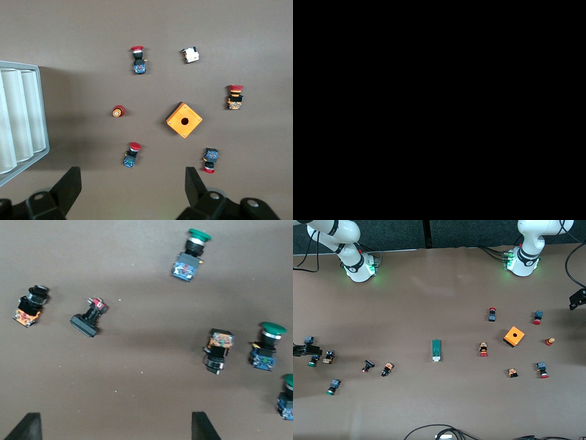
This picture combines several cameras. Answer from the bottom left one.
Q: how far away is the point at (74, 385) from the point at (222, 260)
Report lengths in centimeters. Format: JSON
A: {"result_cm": 36.3}
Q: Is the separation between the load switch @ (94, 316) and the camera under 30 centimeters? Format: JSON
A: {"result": false}
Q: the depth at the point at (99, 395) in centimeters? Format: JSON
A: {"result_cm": 51.6}
